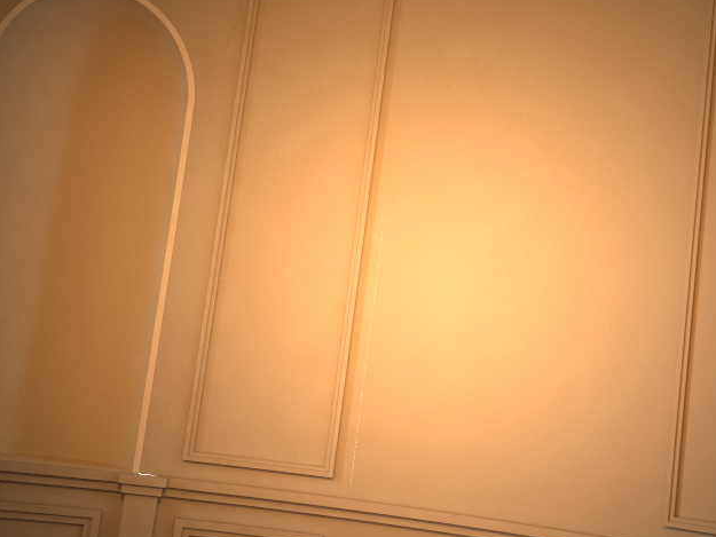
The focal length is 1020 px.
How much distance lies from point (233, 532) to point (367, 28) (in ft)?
8.21

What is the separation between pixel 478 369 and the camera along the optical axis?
181 inches

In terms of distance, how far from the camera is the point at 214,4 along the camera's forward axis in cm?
507

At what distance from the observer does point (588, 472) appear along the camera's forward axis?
430 centimetres

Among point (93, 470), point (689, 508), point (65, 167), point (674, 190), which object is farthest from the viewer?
point (65, 167)

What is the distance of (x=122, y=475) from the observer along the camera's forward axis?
184 inches

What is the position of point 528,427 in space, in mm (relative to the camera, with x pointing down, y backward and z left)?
(709, -4467, -760)

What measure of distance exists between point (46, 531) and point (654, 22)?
11.8ft

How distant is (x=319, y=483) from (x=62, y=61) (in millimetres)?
2487

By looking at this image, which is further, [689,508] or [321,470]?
[321,470]

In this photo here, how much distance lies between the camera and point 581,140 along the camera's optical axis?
4.61 meters

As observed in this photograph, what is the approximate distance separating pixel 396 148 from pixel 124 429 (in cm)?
190

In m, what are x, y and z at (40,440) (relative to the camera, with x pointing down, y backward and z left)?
(0.85, -5.13, 1.57)

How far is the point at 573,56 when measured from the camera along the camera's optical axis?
4696 mm

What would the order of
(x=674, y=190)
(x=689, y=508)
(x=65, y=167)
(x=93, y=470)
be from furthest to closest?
(x=65, y=167) > (x=93, y=470) > (x=674, y=190) > (x=689, y=508)

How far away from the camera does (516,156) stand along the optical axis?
15.5 feet

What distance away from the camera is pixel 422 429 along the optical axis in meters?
4.64

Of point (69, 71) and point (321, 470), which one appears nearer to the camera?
point (321, 470)

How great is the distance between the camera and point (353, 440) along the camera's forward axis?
4714mm

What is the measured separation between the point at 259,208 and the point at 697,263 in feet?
6.74

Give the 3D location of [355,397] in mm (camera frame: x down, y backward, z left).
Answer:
(605, -4743, 10)

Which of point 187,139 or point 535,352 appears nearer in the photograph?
point 535,352

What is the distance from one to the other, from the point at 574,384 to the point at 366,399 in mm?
976
